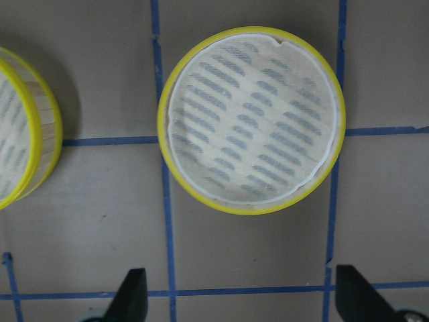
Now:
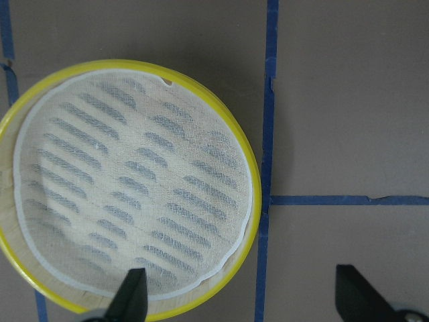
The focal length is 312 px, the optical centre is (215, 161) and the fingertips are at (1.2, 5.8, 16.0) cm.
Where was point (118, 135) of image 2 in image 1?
[238, 84]
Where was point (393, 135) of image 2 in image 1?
out of view
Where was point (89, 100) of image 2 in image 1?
[220, 59]
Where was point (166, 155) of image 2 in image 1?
[272, 97]
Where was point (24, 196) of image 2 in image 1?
[172, 131]
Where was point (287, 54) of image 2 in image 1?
[353, 22]
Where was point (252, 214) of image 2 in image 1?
[337, 133]
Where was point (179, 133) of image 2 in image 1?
[282, 80]
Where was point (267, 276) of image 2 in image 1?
[338, 192]
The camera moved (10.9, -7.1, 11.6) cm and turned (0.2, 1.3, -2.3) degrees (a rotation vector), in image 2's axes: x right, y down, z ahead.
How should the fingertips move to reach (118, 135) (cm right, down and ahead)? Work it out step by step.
In image 1: (238, 84)
Lens distortion: small
With the camera's turn undone = (238, 84) rotated by (-0.2, -1.3, 2.3) degrees = (234, 86)
Parallax in x = 234 - 118 = 116 px
Pixels from centre = 234 - 215 = 19 px
Depth = (focal length * move right - pixels from centre * move ahead) / parallax = (312 * 10.9 - 19 * 11.6) / 116 = (3400.8 - 220.4) / 116 = 3180.4 / 116 = 27.4 cm
Right of the camera = (x - centre x) * depth / focal length = (118 - 215) * 27.4 / 312 = -8.5 cm
Down from the camera = (y - centre y) * depth / focal length = (135 - 161) * 27.4 / 312 = -2.3 cm
From the fingertips = (right, down, depth) - fingertips = (-8.5, -2.3, 27.4) - (1.2, 5.8, 16.0) = (-9.7, -8.1, 11.4) cm
If I closed now, would that point be between the fingertips? no
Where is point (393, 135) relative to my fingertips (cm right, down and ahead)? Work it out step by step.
In image 1: out of view, so can't triangulate
Depth: about 30.1 cm
Right of the camera = (x - centre x) * depth / focal length = (393 - 215) * 30.1 / 312 = 17.2 cm
Down from the camera = (y - centre y) * depth / focal length = (135 - 161) * 30.1 / 312 = -2.5 cm
From the fingertips = (right, down, depth) - fingertips = (17.2, -2.5, 30.1) - (1.2, 5.8, 16.0) = (16.0, -8.3, 14.1) cm
If I closed now, would that point be between the fingertips? no
